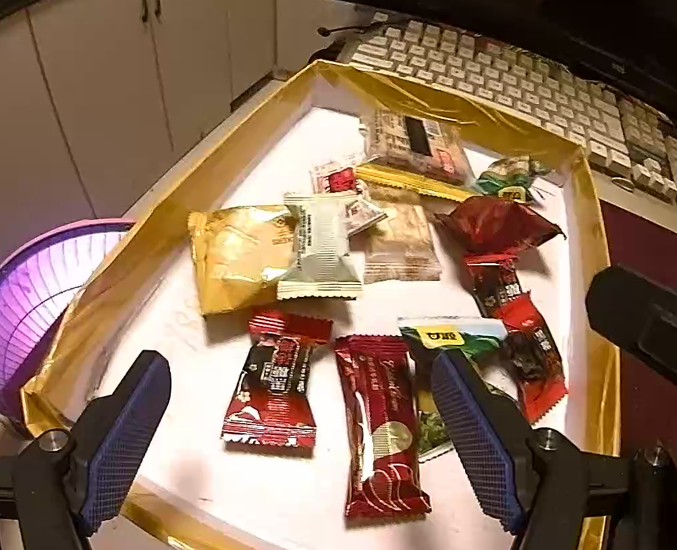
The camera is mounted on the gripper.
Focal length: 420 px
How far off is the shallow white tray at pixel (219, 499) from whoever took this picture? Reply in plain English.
Maybe 139 millimetres.
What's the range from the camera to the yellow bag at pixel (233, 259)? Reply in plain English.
Roughly 179 millimetres.
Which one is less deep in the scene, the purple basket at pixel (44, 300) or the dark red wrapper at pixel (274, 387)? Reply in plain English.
The closer one is the dark red wrapper.
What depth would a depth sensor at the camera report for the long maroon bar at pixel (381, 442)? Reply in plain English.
That's 152 millimetres.
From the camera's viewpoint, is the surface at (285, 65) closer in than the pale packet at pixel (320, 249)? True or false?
false
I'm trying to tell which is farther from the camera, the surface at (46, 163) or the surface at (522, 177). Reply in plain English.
Probably the surface at (46, 163).
